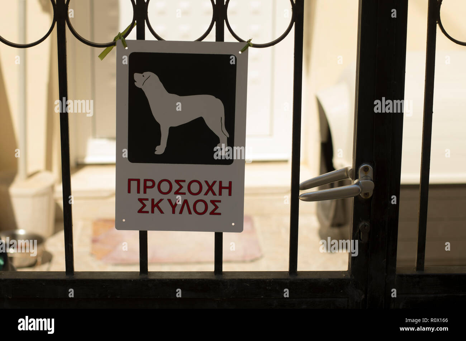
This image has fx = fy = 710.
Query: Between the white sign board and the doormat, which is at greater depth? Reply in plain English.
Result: The doormat is the farther one.
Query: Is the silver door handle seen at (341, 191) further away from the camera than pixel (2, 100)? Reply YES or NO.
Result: NO
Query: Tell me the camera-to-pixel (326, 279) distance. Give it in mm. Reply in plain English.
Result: Estimated at 1153 mm.
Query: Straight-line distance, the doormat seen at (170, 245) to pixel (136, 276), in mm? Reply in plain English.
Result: Straight line: 1601 mm.
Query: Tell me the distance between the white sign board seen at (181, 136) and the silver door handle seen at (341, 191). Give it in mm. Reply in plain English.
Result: The distance is about 264 mm.
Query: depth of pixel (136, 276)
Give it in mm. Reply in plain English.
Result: That's 1145 mm.
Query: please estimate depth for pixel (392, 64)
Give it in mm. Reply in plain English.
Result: 1095 mm from the camera.
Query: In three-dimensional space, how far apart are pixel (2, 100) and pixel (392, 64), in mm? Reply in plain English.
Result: About 2227 mm.
